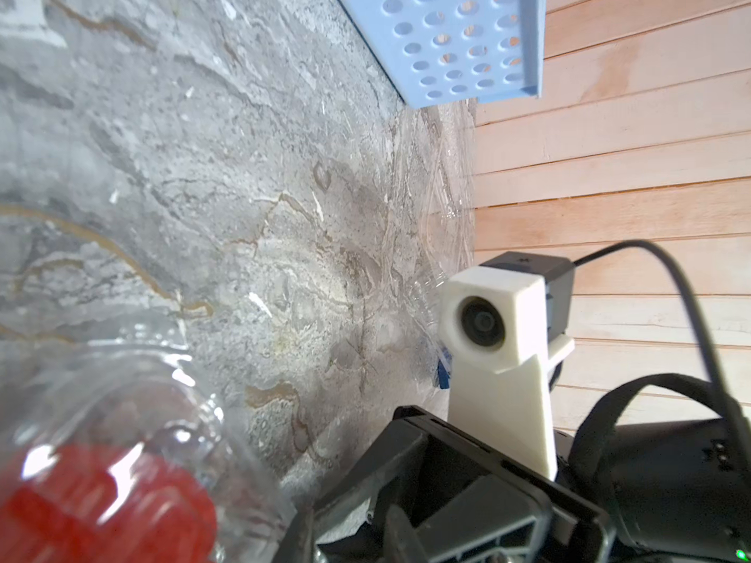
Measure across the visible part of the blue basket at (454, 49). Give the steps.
Real size ≈ 8.4 cm
Opposite edges: (374, 53), (542, 53)
Size in pixels = 542 − 374 = 168 px
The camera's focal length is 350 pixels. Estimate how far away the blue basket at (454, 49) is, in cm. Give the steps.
Distance = focal length × real size / size in pixels = 350 × 8.4 / 168 = 17.5 cm
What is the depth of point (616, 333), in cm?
52.8
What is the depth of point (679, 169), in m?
0.462
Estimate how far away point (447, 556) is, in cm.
11.4
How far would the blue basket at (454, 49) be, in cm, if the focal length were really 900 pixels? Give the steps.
Distance = focal length × real size / size in pixels = 900 × 8.4 / 168 = 45.0 cm
